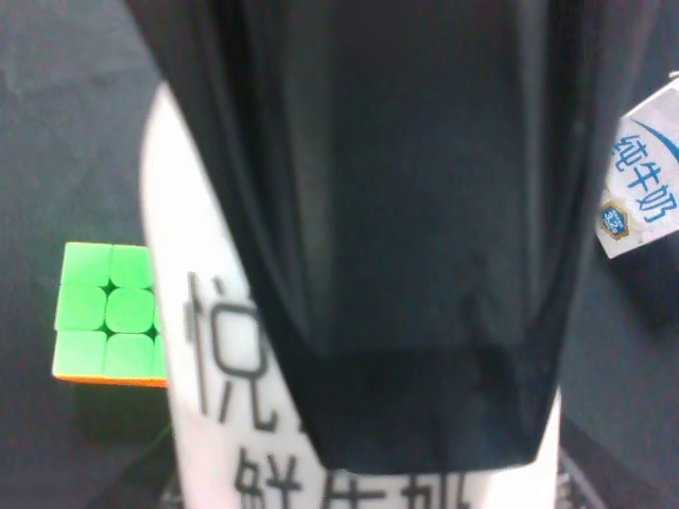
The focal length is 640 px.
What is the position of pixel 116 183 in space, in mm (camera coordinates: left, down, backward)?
(112, -35, -323)

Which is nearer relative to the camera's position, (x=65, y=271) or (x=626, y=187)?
(x=65, y=271)

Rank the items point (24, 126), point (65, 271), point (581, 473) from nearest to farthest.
1. point (581, 473)
2. point (65, 271)
3. point (24, 126)

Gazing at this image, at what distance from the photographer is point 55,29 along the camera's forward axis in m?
0.337

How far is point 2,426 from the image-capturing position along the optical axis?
288 millimetres

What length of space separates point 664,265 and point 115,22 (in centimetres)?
33.0

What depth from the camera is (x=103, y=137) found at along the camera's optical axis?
0.328m

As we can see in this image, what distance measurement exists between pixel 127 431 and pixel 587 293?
9.73 inches

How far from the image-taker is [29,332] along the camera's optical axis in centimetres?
30.0

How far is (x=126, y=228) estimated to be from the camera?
0.320m

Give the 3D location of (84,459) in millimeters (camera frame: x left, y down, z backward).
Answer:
(115, 91, -291)

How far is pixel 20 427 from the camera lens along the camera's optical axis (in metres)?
0.288

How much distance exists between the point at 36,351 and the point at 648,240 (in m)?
0.302

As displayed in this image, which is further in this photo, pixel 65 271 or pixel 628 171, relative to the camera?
pixel 628 171

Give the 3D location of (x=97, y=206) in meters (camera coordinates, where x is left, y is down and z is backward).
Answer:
(0.120, -0.024, -0.319)

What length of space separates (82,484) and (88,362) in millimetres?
66

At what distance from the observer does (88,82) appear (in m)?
0.333

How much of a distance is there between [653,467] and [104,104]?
34.0cm

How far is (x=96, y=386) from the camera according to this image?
0.301 meters

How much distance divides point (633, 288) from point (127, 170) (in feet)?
0.917

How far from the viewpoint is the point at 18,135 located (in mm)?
320

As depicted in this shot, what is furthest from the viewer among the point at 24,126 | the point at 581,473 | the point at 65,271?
the point at 24,126
